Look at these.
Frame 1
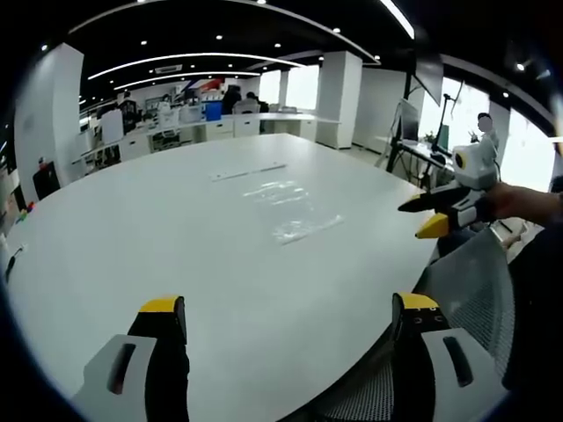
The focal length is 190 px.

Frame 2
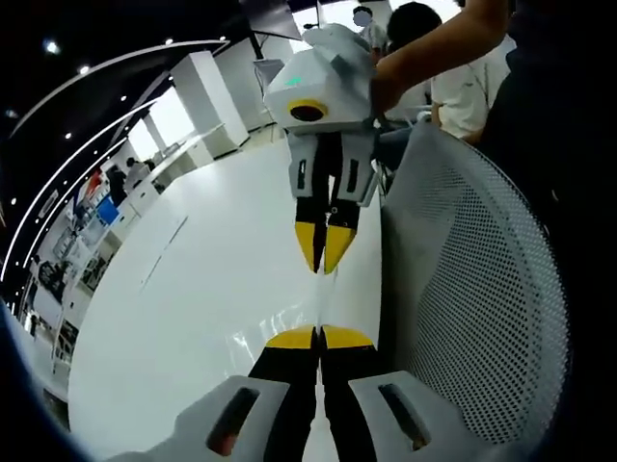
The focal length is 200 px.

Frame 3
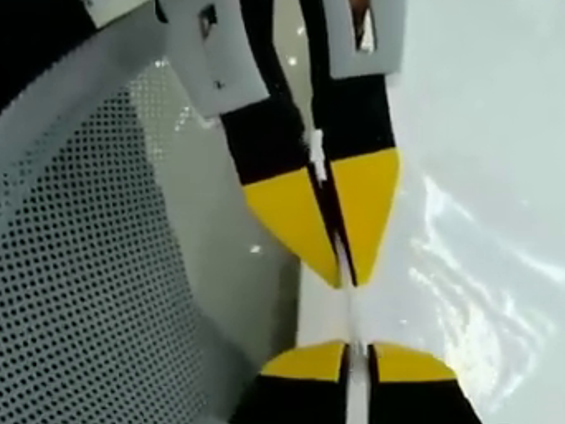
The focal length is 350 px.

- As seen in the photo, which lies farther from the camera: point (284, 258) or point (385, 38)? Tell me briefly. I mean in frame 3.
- Point (284, 258) is the more distant one.
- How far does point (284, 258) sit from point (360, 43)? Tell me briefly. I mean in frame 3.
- I'd say 16.6cm.
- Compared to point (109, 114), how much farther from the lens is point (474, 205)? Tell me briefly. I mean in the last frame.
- Just about 6.5cm.
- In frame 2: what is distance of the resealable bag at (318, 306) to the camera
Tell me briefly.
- Estimated at 25.2cm.
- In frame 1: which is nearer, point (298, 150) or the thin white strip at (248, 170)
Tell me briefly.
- Going with the thin white strip at (248, 170).
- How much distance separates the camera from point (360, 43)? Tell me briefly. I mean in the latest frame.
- Estimated at 8.9cm.
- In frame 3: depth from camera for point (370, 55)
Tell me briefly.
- About 8.9cm.
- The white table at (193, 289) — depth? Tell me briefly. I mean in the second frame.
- Its depth is about 34.0cm.
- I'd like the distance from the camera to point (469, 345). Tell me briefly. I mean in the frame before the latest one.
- Maybe 11.4cm.
